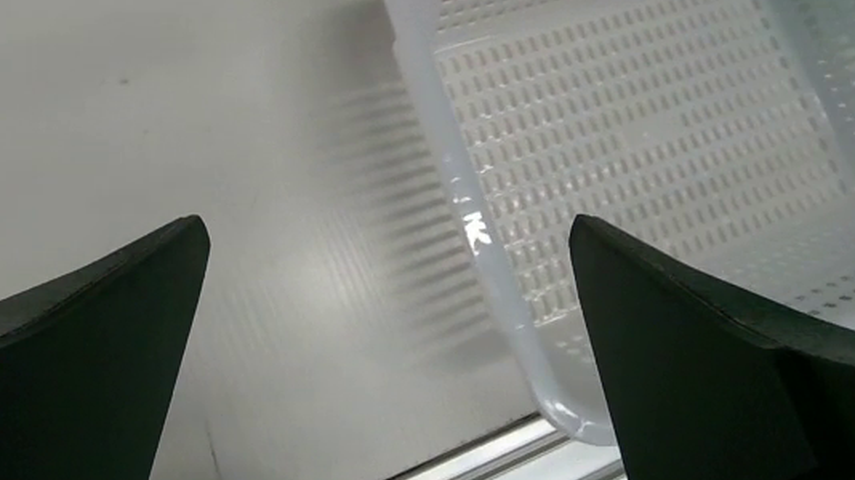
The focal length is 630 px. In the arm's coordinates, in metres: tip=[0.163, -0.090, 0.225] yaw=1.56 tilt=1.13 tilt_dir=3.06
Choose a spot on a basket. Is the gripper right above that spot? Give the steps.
Basket: at (655, 48)
Where the gripper would land: (341, 274)
Gap right in the image ≈ 0.212 m
Gap up in the image ≈ 0.153 m
Image right, in the arm's axes = (cos(yaw), sin(yaw)) = (cos(1.56), sin(1.56)) = (0.011, 1.000)
Image up, in the arm's axes = (-sin(yaw), cos(yaw)) = (-1.000, 0.011)
Move = gap right · image right + gap up · image up = 0.212 · (0.011, 1.000) + 0.153 · (-1.000, 0.011) = (-0.151, 0.214) m
Target = tip + move = (0.163, -0.090) + (-0.151, 0.214) = (0.012, 0.124) m
Length of the move = √((-0.151)² + 0.214²) = 0.262 m
Lined up (within 0.02 m)? 0.262 ≥ 0.02, so no
